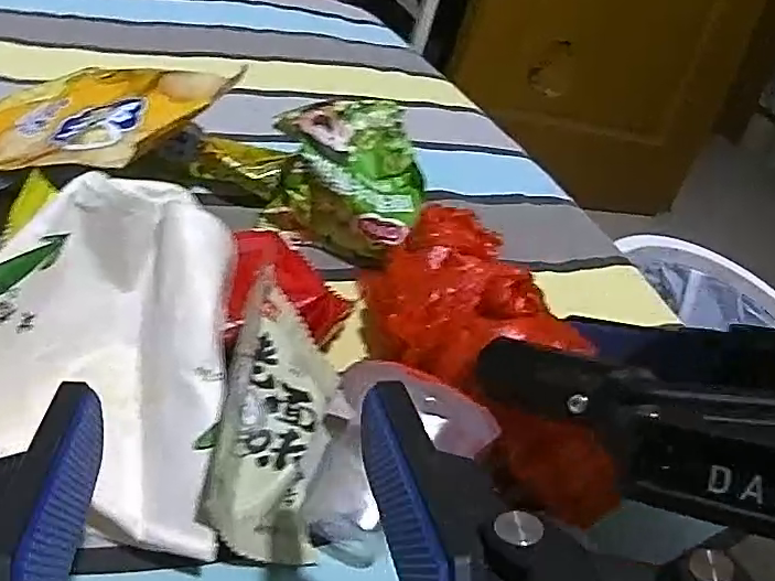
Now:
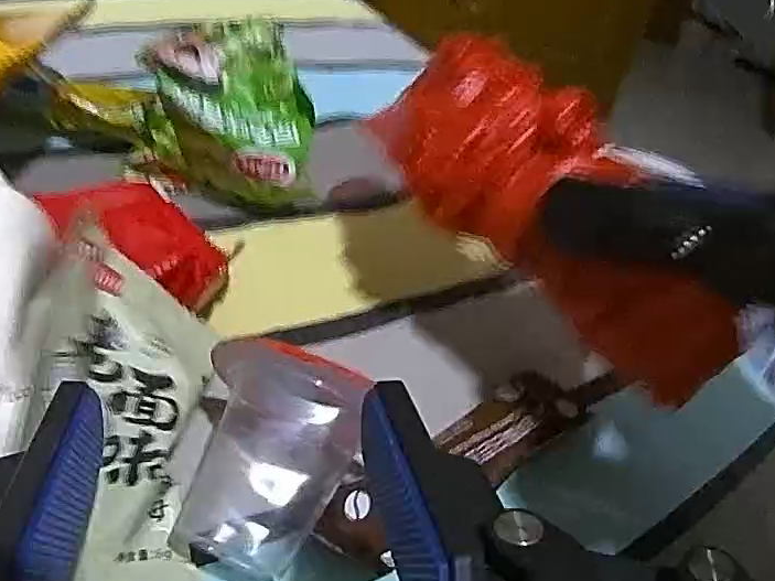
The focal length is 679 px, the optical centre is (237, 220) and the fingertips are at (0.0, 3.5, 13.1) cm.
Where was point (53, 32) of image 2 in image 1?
[213, 93]
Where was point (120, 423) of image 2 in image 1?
[272, 421]
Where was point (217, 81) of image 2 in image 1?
[345, 150]
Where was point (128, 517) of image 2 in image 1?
[269, 496]
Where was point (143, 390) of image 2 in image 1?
[289, 399]
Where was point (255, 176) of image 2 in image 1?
[373, 237]
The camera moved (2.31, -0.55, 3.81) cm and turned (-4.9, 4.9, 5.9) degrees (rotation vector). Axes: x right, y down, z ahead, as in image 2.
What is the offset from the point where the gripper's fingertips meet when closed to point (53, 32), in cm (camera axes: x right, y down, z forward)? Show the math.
In image 1: (213, 93)
Lens distortion: too large to triangulate
Estimated depth ≈ 20.7 cm
Right of the camera ≈ -5.9 cm
Down from the camera ≈ -6.1 cm
From the fingertips = (right, down, depth) - fingertips = (-5.9, -6.1, 20.7) - (0.0, 3.5, 13.1) = (-5.9, -9.6, 7.6) cm
Is that point where the fingertips would close? no
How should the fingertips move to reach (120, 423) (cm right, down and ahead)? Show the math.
In image 1: (272, 421)
Lens distortion: small
Corrected for the turn = (272, 421) rotated by (4.9, -4.9, -5.9) degrees = (231, 357)
Disparity in x = 231 - 120 = 111 px
Pixels from centre = 231 - 237 = -6 px
Depth = (focal length × move right - pixels from centre × move ahead) / disparity = (679 × 2.31 - (-6) × 3.81) / 111 = (1568.49 - (-22.86)) / 111 = 1591.35 / 111 = 14.3 cm
Right of the camera ≈ -2.6 cm
Down from the camera ≈ 4.5 cm
From the fingertips = (right, down, depth) - fingertips = (-2.6, 4.5, 14.3) - (0.0, 3.5, 13.1) = (-2.6, 1.0, 1.2) cm
Is that point where the fingertips would close? maybe
